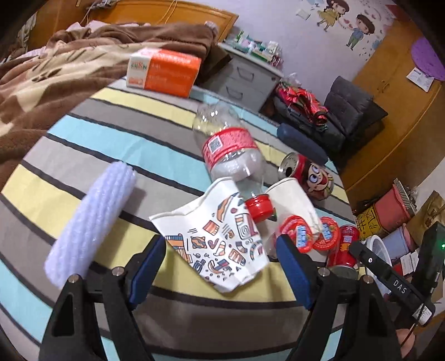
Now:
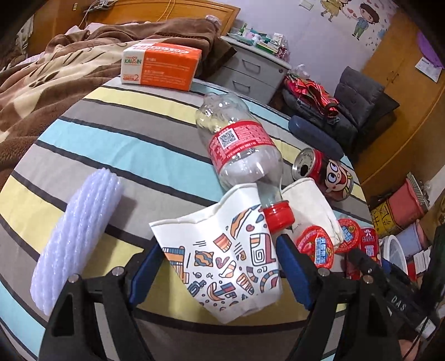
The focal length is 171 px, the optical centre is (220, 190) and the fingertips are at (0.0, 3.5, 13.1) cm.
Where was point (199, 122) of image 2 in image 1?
[197, 126]
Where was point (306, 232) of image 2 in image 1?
[288, 220]
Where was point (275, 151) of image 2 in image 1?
[258, 153]
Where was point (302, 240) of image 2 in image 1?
[285, 227]
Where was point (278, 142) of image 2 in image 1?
[266, 147]
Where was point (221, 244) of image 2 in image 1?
[210, 229]
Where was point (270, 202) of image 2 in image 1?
[252, 195]
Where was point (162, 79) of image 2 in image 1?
[164, 85]
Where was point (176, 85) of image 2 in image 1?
[177, 91]
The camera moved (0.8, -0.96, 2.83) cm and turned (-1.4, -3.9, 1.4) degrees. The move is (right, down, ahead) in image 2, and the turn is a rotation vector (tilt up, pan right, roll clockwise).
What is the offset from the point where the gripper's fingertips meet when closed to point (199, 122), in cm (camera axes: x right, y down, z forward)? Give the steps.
Match in image 1: (197, 126)
Lens distortion: small
With the camera's turn undone = (197, 126) rotated by (1.4, 3.9, -1.4) degrees = (207, 122)
Parallax in x = 207 - 199 = 8 px, too small to triangulate
Depth ≈ 15.5 cm
Right of the camera ≈ -2.0 cm
Down from the camera ≈ -6.6 cm
From the fingertips = (right, down, depth) - fingertips = (-2.0, -6.6, 15.5) - (0.0, 3.5, 13.1) = (-2.0, -10.1, 2.4) cm
Would closing now pinch that exact spot? no
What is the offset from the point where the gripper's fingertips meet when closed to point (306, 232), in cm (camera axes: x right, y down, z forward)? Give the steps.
Match in image 1: (288, 220)
Lens distortion: too large to triangulate
Depth ≈ 11.8 cm
Right of the camera ≈ 6.7 cm
Down from the camera ≈ 3.2 cm
From the fingertips = (right, down, depth) - fingertips = (6.7, 3.2, 11.8) - (0.0, 3.5, 13.1) = (6.7, -0.3, -1.3) cm
Would closing now pinch that exact spot? no
